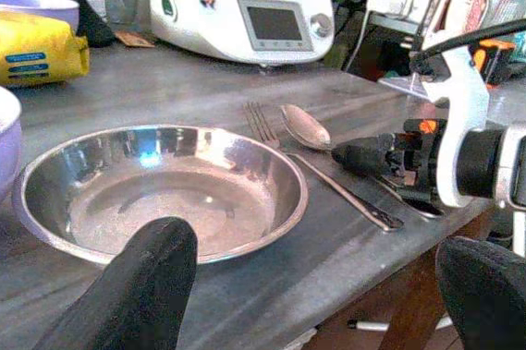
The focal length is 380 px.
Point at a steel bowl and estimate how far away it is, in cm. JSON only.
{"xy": [167, 188], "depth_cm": 25.3}
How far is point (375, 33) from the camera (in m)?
0.821
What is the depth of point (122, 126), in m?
0.338
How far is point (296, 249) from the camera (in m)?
0.231
